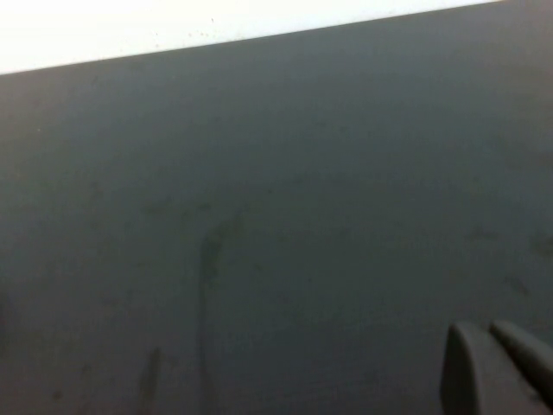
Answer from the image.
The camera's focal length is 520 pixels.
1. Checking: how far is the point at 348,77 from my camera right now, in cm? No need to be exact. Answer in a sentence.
I'd say 44 cm.
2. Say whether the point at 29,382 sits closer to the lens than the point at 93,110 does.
Yes.
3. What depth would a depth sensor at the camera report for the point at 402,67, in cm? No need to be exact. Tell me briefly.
Looks like 45 cm.
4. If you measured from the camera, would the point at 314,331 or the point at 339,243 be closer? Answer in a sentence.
The point at 314,331 is closer to the camera.
